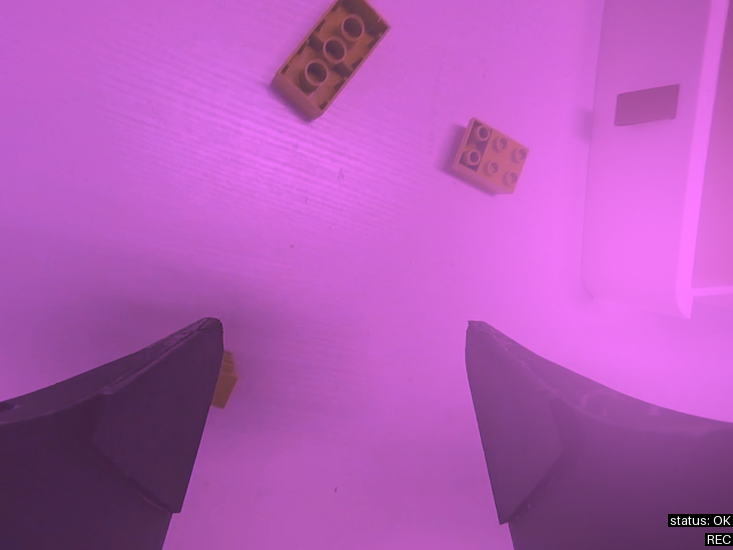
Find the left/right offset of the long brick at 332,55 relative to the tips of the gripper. left 1.0 cm
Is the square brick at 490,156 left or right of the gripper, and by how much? right 8.9 cm
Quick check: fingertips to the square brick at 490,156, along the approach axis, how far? ~16.0 cm
